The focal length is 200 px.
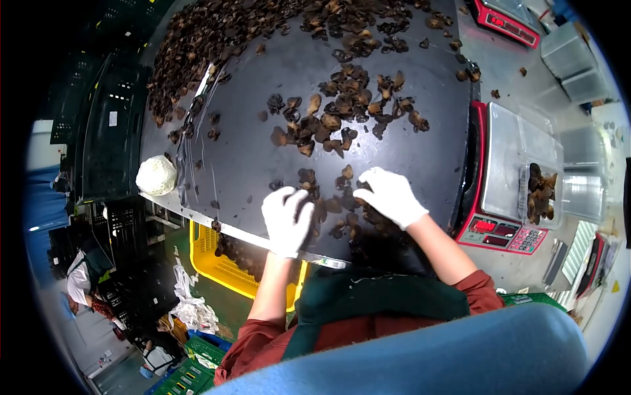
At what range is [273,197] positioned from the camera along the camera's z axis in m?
0.36

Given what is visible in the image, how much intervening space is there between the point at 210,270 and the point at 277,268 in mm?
713

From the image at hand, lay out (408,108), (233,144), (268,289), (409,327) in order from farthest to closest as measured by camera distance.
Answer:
(233,144) → (408,108) → (268,289) → (409,327)

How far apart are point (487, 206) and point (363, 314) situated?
28.7 centimetres

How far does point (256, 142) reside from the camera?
17.17 inches

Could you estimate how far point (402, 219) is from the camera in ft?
1.09

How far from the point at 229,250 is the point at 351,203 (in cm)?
81.4

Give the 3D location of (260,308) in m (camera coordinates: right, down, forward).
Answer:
(-0.144, 0.203, 0.334)

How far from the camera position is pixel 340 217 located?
1.416 feet

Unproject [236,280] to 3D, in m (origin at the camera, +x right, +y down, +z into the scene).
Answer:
(-0.475, 0.375, 0.844)

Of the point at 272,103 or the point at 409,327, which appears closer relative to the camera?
the point at 409,327

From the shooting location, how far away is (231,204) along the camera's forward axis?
18.45 inches

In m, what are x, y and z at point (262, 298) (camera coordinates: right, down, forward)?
(-0.140, 0.184, 0.342)

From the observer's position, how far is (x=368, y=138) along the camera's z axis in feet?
1.35

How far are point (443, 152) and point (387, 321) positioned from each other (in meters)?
0.36

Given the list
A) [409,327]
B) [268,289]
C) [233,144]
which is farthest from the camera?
[233,144]

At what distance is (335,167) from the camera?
0.42 metres

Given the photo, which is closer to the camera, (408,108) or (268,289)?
(268,289)

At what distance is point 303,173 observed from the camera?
41.9cm

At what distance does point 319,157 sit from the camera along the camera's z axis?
16.75 inches

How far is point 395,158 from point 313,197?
0.19 meters

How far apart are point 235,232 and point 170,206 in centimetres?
29.2
